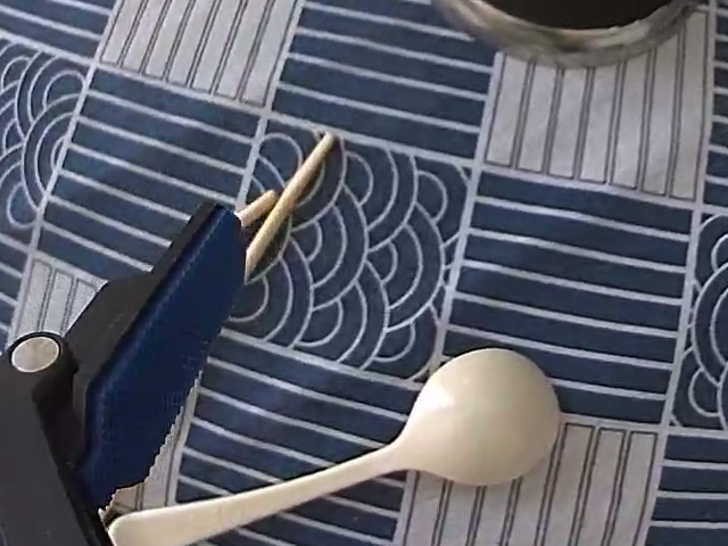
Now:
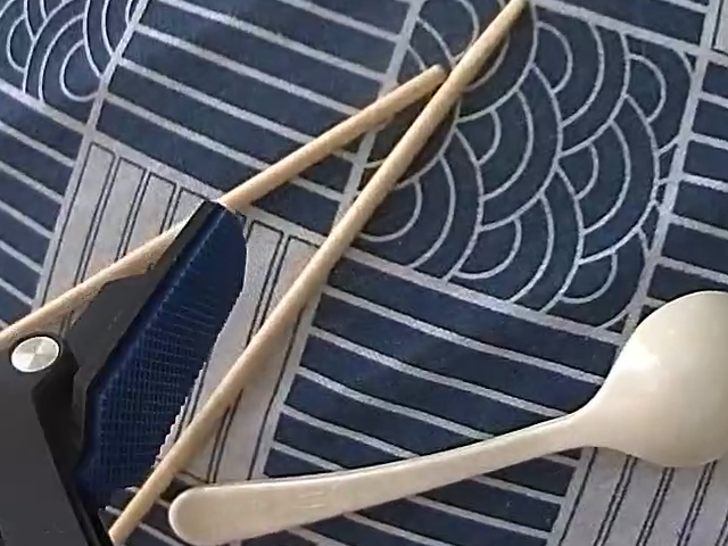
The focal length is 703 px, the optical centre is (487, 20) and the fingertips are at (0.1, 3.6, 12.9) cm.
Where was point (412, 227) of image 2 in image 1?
[263, 310]
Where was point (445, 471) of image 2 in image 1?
[304, 491]
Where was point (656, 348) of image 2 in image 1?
[453, 392]
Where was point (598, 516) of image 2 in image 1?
[429, 528]
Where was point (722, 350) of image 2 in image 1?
[508, 393]
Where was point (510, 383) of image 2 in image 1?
[344, 424]
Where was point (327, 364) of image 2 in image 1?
[212, 414]
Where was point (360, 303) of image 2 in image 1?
[232, 368]
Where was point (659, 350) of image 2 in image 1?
[455, 394]
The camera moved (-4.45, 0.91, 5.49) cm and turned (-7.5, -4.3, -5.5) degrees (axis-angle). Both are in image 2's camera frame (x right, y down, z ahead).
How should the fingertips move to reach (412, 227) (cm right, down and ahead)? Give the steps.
Same point in image 1: (263, 310)
Lens distortion: too large to triangulate
Depth by eye ≈ 16.0 cm
Right of the camera ≈ -1.8 cm
Down from the camera ≈ 4.9 cm
Offset = (right, down, depth) − fingertips = (-1.8, 4.9, 16.0) − (0.1, 3.6, 12.9) = (-1.9, 1.3, 3.1) cm
If I closed now, would that point be between the fingertips? no
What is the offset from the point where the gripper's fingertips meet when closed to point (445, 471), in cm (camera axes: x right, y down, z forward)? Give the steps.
Same point in image 1: (304, 491)
Lens distortion: too large to triangulate
Depth by eye ≈ 13.6 cm
Right of the camera ≈ -1.0 cm
Down from the camera ≈ 10.3 cm
Offset = (right, down, depth) − fingertips = (-1.0, 10.3, 13.6) − (0.1, 3.6, 12.9) = (-1.1, 6.7, 0.7) cm
If I closed now, would that point be between the fingertips? no
